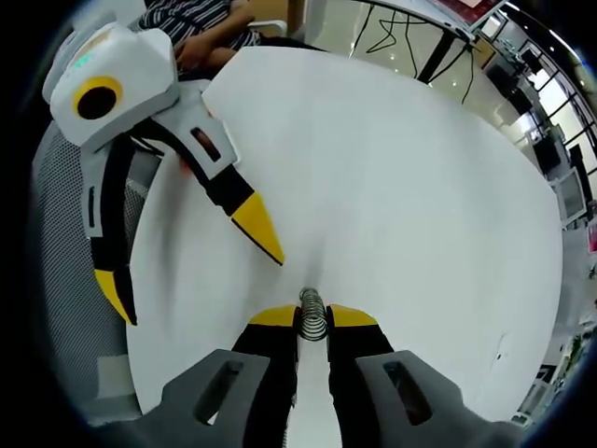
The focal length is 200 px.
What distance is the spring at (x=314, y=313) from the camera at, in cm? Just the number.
11.1
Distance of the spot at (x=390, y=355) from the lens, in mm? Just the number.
52
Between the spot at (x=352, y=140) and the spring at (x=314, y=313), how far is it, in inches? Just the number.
7.5
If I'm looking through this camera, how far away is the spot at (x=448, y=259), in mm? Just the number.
188
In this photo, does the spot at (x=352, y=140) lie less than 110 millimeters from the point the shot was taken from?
no
